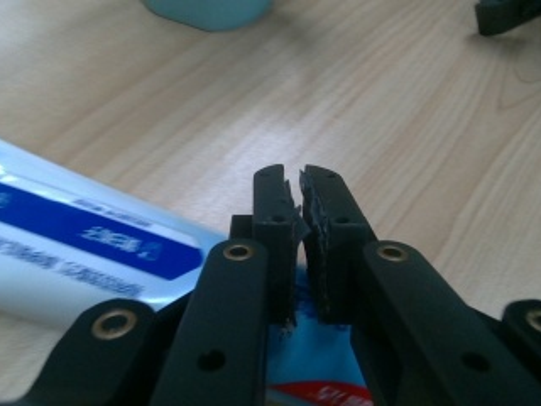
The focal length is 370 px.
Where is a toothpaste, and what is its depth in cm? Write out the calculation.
Location: (38, 244)
Endpoints: (5, 311), (67, 170)
Apparent size = √((67 - 5)² + (311 - 170)²) = 154 px
Physical size ≈ 4.4 cm
Depth = focal length × physical size / apparent size = 370 × 4.4 / 154 = 10.6 cm
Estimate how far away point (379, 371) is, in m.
0.071
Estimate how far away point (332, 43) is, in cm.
18.7
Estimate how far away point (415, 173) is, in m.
0.159
